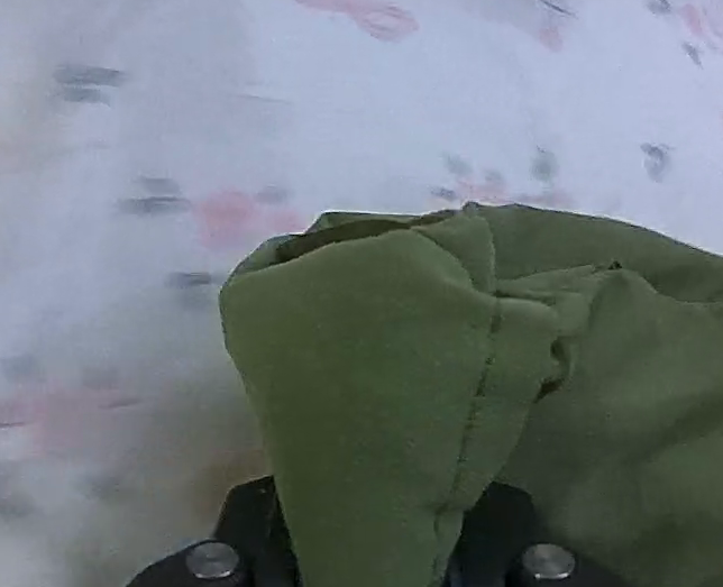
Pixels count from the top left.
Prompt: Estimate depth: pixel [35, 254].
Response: 175 millimeters

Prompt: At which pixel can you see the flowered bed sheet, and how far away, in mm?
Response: [102, 72], 194 millimeters

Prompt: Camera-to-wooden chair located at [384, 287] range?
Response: This image doesn't seem to have a wooden chair in it.

